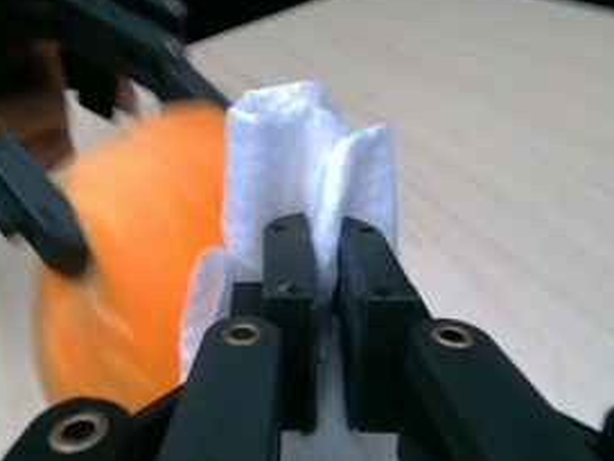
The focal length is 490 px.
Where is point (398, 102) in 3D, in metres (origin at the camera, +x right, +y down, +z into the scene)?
(0.071, -0.101, 0.391)

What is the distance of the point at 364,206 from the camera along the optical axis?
112 millimetres

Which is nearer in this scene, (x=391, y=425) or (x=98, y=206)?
(x=391, y=425)

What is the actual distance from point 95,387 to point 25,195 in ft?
0.139

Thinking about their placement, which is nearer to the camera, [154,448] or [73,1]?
[154,448]

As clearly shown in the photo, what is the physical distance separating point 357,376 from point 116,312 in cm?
5.1

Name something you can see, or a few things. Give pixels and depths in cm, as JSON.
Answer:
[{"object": "white wipe", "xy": [303, 181], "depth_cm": 10.3}, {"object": "orange plush ball", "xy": [141, 254], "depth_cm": 10.1}]

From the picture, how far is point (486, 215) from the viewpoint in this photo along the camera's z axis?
0.289 m

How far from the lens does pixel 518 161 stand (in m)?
0.323

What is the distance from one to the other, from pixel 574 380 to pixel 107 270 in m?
0.197

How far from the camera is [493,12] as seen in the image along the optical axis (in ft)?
1.643

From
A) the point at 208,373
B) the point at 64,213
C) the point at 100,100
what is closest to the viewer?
the point at 208,373

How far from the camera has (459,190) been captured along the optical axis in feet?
1.008

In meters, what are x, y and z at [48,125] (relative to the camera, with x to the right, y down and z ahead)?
(-0.102, -0.041, 0.184)

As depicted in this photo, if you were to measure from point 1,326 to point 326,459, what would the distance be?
24.9 centimetres

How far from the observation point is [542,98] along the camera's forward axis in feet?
1.229

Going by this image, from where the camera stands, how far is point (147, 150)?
0.386 feet

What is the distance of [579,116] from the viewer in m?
0.354
